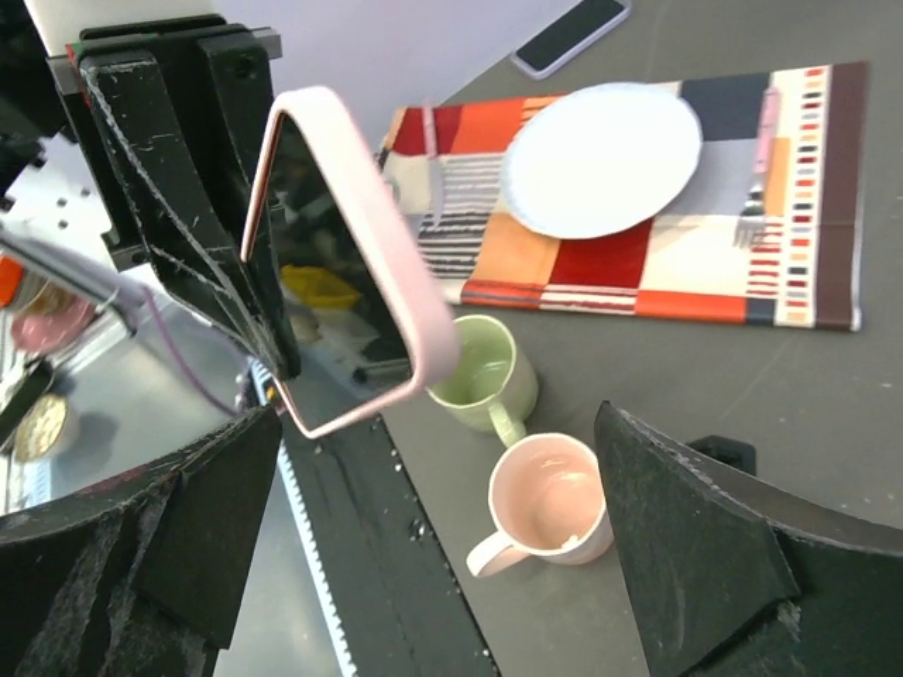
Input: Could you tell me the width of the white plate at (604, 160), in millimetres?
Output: I'd say 211 millimetres.
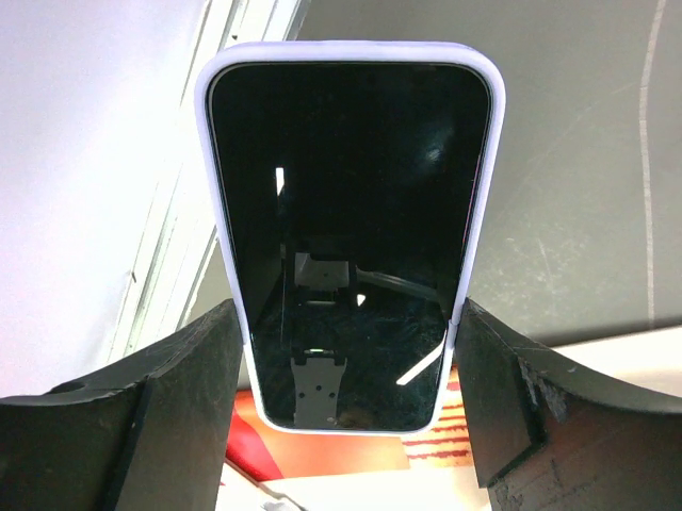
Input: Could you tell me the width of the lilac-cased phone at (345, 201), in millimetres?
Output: I'd say 75 millimetres.
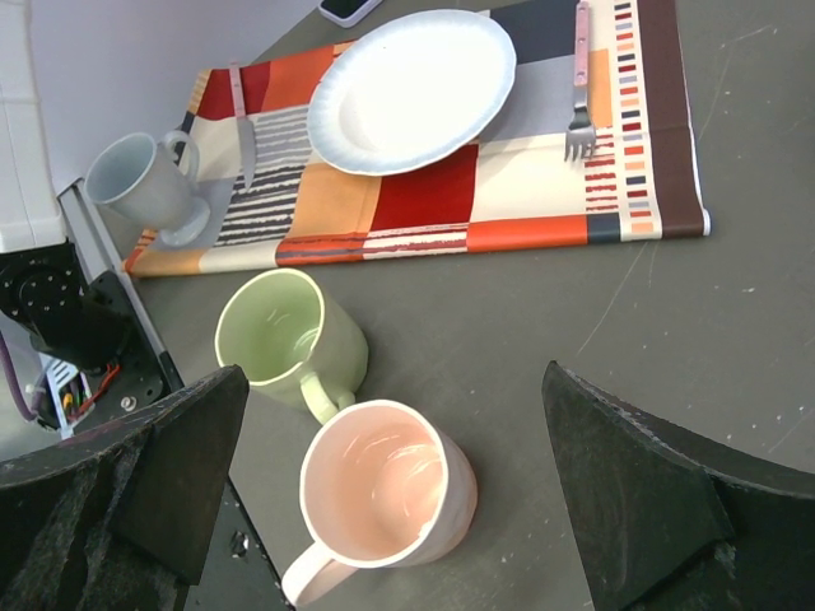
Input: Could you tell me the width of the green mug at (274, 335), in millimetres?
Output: I'd say 77 millimetres.
